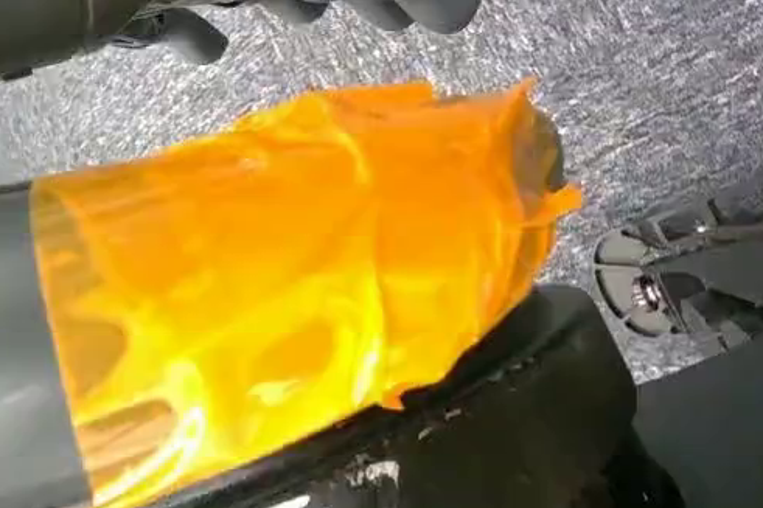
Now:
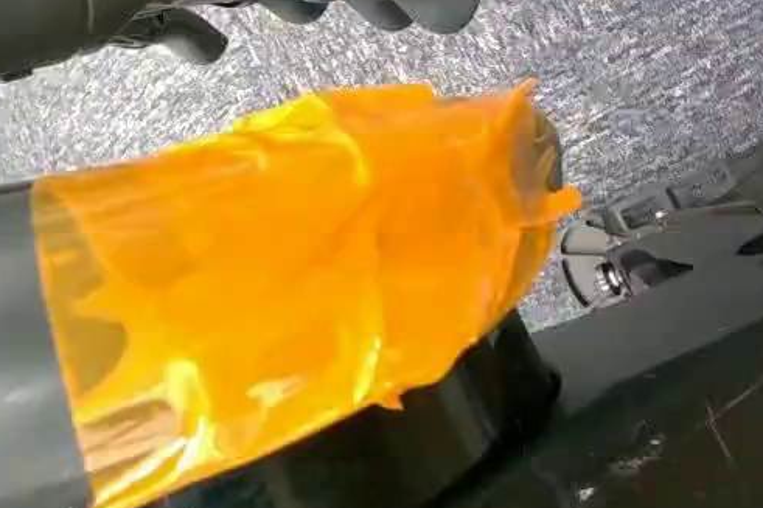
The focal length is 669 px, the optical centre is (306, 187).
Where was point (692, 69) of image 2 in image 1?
[737, 75]
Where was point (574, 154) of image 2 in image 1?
[609, 161]
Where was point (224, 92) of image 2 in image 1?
[247, 89]
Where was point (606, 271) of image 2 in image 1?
[645, 285]
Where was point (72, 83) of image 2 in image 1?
[94, 76]
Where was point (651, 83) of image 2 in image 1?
[694, 89]
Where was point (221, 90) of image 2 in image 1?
[244, 87]
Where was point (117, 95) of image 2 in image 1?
[139, 89]
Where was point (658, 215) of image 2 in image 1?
[699, 228]
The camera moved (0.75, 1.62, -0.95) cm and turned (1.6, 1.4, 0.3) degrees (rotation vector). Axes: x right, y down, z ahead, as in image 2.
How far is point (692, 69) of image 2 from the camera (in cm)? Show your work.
Match in image 1: (737, 75)
Lens distortion: small
Without the rotation = (737, 75) rotated by (-1.6, -1.4, -0.3) degrees = (712, 94)
Disparity in y = 94 - 69 = 25 px
Pixels from centre = 94 - 187 = -93 px
Depth = (focal length * move down - pixels from centre * move ahead) / disparity = (669 * 1.62 - (-93) * (-0.95)) / 25 = (1083.78 - 88.35) / 25 = 995.43 / 25 = 39.8 cm
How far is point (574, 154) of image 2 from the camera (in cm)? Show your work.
Match in image 1: (609, 161)
Lens distortion: small
Without the rotation = (609, 161) rotated by (-1.6, -1.4, -0.3) degrees = (589, 178)
Disparity in y = 178 - 154 = 24 px
Pixels from centre = 178 - 187 = -9 px
Depth = (focal length * move down - pixels from centre * move ahead) / disparity = (669 * 1.62 - (-9) * (-0.95)) / 24 = (1083.78 - 8.55) / 24 = 1075.23 / 24 = 44.8 cm
